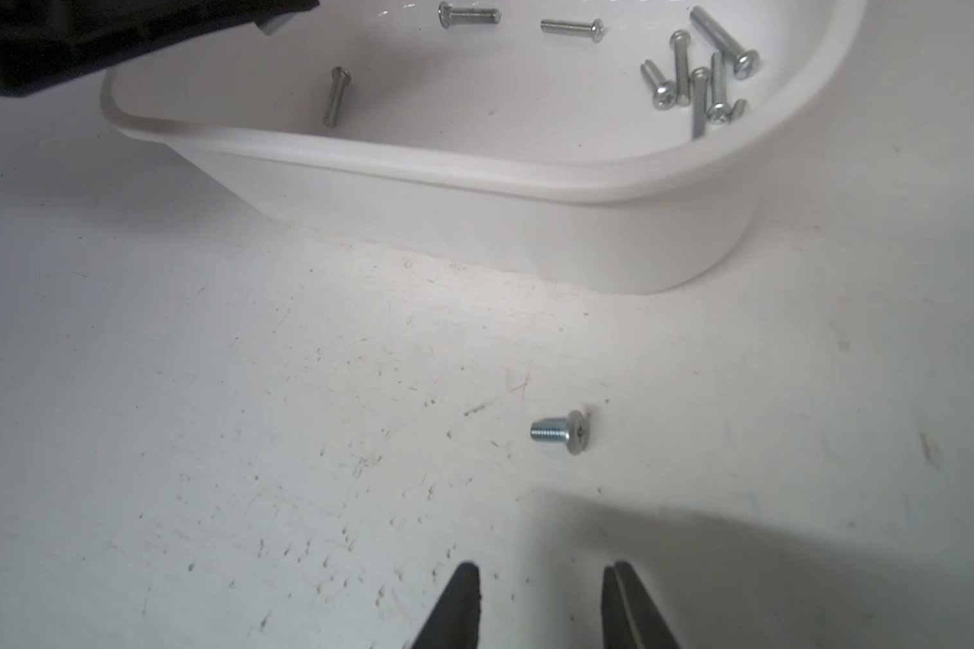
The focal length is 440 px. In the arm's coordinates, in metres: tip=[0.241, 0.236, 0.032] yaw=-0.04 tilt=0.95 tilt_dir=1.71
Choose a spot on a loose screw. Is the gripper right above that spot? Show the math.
Loose screw: at (561, 434)
Spot straight below the gripper: (561, 582)
Offset right in the image ≈ 0.002 m
Offset up in the image ≈ 0.037 m
Image right, in the arm's axes = (cos(yaw), sin(yaw)) = (cos(-0.04), sin(-0.04)) = (0.999, -0.040)
Image up, in the arm's axes = (-sin(yaw), cos(yaw)) = (0.040, 0.999)
Move = offset right * image right + offset up * image up = 0.002 * (0.999, -0.040) + 0.037 * (0.040, 0.999) = (0.003, 0.037) m
New position = tip + move = (0.241, 0.236) + (0.003, 0.037) = (0.244, 0.273) m
Length of the move = sqrt(0.003^2 + 0.037^2) = 0.037 m
Lined up (within 0.02 m)? 0.037 >= 0.02, so no
